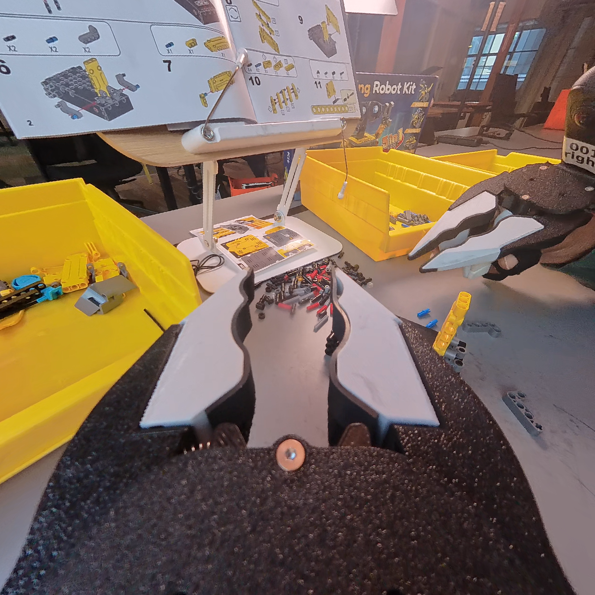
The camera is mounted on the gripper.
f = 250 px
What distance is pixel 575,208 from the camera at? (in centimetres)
It's 21 centimetres away.

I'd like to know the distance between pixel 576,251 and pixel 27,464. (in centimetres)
My estimate is 47 centimetres.

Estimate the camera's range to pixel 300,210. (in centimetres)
53 centimetres from the camera.

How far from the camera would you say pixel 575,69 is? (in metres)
Close to 3.98 metres.

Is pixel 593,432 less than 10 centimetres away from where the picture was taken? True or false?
False

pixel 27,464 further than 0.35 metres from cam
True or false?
False

